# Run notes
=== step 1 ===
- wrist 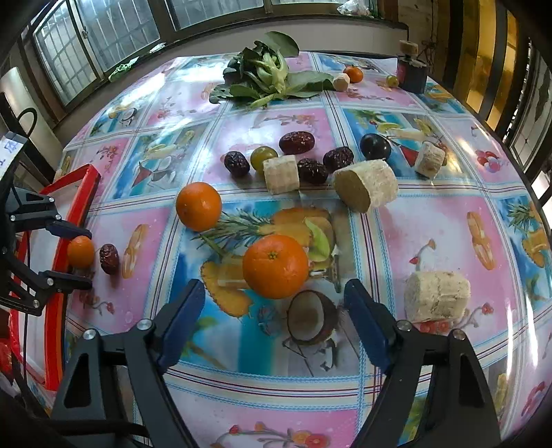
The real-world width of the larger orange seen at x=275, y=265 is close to 3.3 centimetres.
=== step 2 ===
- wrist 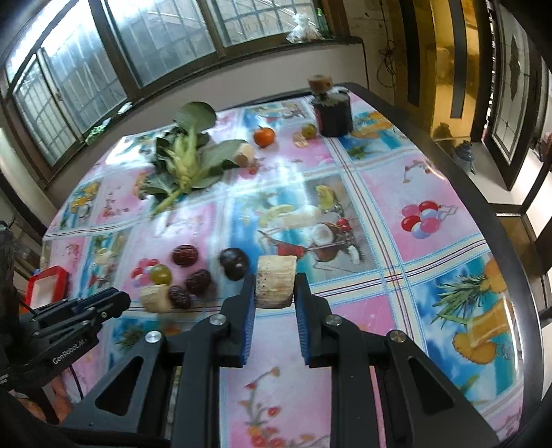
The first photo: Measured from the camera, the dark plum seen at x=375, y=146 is 14.5 centimetres away.
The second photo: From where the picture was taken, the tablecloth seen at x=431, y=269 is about 12.7 centimetres away.
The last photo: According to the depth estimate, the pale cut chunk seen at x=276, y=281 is 10.2 centimetres from the camera.
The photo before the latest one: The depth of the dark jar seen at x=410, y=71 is 20.5 centimetres.
